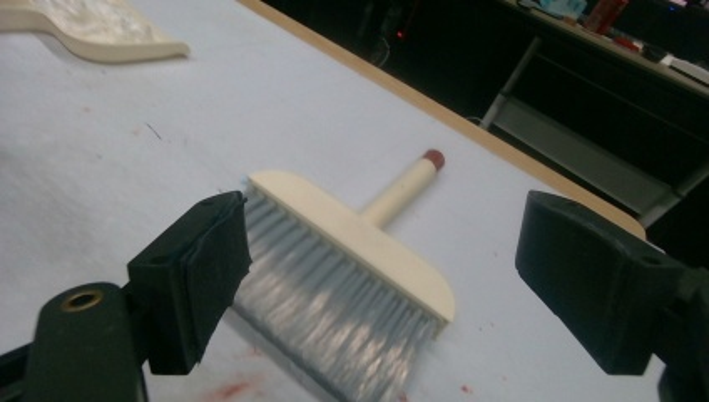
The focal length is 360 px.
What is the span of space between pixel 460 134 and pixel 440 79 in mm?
1479

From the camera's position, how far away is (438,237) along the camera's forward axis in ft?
0.966

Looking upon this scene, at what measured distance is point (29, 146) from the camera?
0.237 meters

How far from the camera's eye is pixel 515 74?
4.830ft

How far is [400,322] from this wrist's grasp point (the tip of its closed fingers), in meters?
0.116

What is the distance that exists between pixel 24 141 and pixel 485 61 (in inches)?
65.05

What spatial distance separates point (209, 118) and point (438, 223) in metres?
0.219

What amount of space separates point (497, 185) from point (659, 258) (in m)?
0.334

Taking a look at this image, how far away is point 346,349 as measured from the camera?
18.9cm

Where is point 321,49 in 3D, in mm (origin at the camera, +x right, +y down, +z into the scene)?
(-49, -232, 558)

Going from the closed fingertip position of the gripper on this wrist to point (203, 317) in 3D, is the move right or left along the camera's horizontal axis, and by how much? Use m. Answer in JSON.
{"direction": "left", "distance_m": 0.039}

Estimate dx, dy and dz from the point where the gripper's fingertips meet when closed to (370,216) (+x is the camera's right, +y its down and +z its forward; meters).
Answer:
(0.003, 0.005, 0.148)

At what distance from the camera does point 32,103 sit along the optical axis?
26.8cm

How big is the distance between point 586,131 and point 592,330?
165.3cm

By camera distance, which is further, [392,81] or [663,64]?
[663,64]

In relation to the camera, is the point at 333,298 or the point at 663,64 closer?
the point at 333,298

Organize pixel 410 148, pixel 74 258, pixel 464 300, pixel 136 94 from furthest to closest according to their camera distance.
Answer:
pixel 410 148 > pixel 136 94 > pixel 464 300 > pixel 74 258

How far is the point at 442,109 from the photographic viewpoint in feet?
1.760

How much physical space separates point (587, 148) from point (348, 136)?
1461 millimetres

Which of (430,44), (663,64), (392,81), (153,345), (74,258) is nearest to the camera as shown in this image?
(153,345)

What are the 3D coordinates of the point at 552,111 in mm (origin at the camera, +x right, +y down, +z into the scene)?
(813, -365, 1479)

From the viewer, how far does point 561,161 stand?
1.550 metres

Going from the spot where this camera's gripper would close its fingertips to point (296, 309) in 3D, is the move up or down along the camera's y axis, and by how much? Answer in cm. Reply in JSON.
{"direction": "down", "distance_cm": 5.2}

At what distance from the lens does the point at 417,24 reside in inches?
72.58

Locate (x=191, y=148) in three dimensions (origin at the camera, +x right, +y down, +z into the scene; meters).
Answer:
(-0.127, -0.041, 0.284)

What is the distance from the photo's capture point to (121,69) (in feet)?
1.092

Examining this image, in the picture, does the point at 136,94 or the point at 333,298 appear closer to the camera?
the point at 333,298
